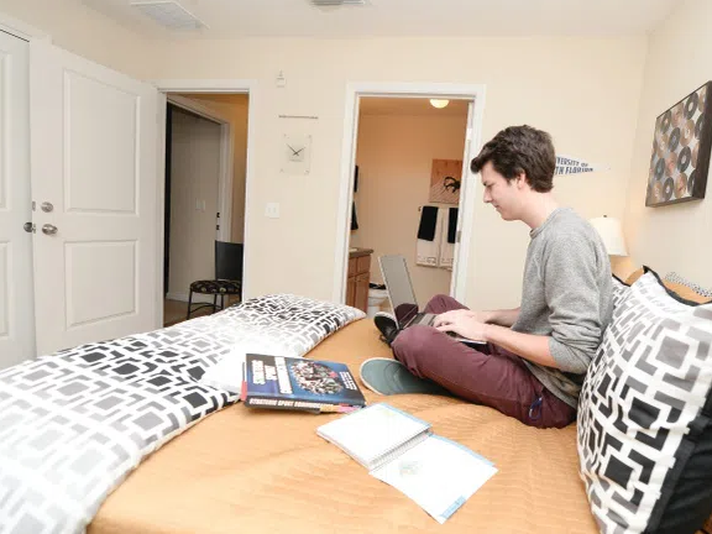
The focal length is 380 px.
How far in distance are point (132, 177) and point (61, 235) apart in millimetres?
643

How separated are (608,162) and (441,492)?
255 centimetres

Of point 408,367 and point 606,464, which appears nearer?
point 606,464

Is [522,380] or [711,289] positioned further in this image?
[711,289]

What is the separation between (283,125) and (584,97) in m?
2.15

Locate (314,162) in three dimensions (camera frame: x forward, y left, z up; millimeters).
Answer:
(2958, 287, 790)

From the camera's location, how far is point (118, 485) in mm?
694

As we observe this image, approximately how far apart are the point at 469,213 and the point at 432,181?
171 centimetres

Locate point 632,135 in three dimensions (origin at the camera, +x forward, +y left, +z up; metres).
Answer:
(2.32, -1.84, 0.87)

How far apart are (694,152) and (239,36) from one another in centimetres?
304

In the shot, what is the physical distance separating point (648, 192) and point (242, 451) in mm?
2355

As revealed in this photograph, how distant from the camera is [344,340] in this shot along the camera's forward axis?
152cm

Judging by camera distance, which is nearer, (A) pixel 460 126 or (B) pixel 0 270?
(B) pixel 0 270

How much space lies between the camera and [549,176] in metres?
1.13

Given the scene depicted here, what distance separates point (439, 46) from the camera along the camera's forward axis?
2.61 m

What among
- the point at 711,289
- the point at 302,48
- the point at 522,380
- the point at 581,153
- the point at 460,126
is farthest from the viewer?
the point at 460,126

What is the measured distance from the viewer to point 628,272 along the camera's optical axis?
2.23 m

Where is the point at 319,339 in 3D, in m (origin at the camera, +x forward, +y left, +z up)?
(1.45, 0.12, -0.27)

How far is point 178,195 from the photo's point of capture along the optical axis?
15.1ft

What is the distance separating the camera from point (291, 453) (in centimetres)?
78

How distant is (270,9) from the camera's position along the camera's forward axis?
2.55 m

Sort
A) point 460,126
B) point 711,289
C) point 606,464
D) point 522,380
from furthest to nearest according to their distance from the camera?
point 460,126 > point 711,289 > point 522,380 > point 606,464

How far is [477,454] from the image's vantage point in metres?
0.79
